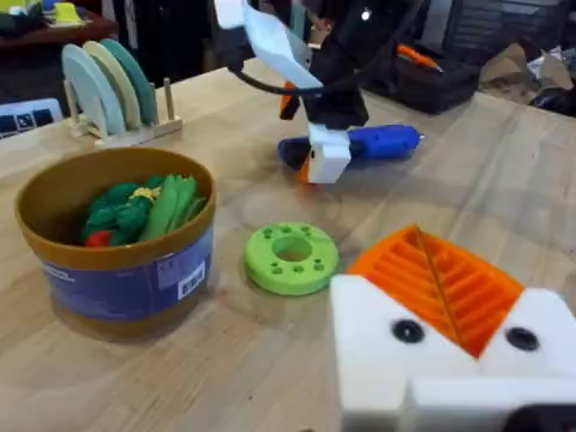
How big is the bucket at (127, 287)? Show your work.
True size ≈ 15.6 cm
Opposite edges: (115, 149), (115, 335)
Size in the image = 335 − 149 = 186 px
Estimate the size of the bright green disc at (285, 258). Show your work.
True size ≈ 8.6 cm
Opposite edges: (245, 255), (338, 262)
Size in the image = √((338 − 245)² + (262 − 255)²) = 93 px
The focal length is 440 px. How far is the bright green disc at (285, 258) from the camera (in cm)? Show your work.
Depth = focal length × true size ÷ size in the image = 440 × 8.6 ÷ 93 = 40.7 cm
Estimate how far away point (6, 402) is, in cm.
28.9
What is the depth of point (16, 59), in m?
1.308
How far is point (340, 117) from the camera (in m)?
0.464
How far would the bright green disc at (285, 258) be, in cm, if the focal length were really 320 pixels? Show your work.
Depth = focal length × true size ÷ size in the image = 320 × 8.6 ÷ 93 = 29.6 cm
